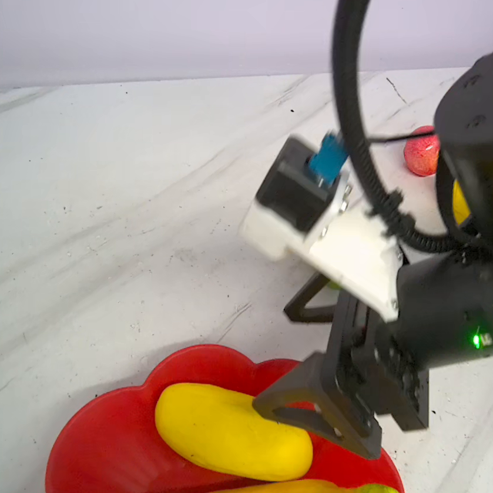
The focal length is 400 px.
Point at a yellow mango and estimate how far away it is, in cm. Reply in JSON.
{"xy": [211, 425], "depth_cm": 27.9}
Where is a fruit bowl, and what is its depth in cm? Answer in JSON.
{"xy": [113, 464], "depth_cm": 28.2}
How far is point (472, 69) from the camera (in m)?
0.155
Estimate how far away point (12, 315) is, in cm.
36.0
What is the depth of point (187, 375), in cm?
31.5
